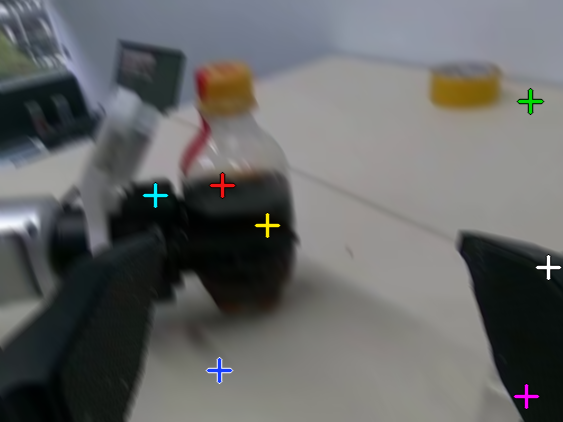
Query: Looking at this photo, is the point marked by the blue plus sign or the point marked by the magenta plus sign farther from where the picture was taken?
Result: the point marked by the blue plus sign
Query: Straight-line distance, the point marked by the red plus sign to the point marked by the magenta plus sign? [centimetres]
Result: 18.7 cm
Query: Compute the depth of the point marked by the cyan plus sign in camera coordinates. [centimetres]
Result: 25.2 cm
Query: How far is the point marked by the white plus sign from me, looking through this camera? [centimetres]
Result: 7.6 cm
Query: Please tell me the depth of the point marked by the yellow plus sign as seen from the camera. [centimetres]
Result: 25.9 cm
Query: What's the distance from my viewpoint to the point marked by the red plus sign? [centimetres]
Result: 24.4 cm
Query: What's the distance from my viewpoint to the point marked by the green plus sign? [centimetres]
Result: 54.4 cm
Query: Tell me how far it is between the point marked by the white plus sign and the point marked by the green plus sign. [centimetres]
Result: 55.4 cm
